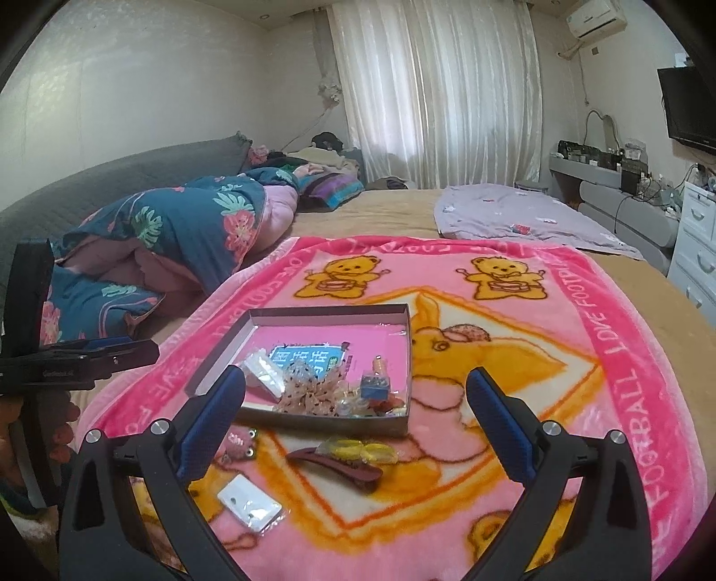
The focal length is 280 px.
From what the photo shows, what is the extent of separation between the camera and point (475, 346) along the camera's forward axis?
38.5cm

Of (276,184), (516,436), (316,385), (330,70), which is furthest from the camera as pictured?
(330,70)

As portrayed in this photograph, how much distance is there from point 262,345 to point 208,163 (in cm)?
170.3

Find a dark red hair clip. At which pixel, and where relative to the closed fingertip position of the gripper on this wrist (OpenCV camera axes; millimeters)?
(338, 466), offset (-17, 132, 100)

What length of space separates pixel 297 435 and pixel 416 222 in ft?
2.900

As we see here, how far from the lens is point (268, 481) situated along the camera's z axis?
9.12 inches

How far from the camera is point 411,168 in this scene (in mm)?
2519

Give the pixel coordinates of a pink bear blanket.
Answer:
[627,358]

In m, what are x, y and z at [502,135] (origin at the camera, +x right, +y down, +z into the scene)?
(1.442, -1.553, 2.084)

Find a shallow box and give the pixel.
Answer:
(405, 333)

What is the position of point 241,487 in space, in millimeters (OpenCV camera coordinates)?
(-117, 199, 212)

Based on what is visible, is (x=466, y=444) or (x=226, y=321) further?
(x=226, y=321)

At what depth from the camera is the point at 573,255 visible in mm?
582

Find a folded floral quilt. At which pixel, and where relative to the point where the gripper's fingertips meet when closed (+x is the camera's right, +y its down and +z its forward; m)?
[179,233], offset (-0.405, -0.176, 0.398)

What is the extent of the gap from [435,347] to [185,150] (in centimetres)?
193.7

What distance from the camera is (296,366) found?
354mm

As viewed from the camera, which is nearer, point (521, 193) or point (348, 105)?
point (521, 193)

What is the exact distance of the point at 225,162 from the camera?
1.691 meters

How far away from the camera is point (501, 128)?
205.2cm

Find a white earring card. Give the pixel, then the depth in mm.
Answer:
(251, 503), 196 mm

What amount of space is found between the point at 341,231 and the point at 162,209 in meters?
0.646

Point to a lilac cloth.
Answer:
[515, 219]

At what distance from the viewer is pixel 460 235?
0.764 m
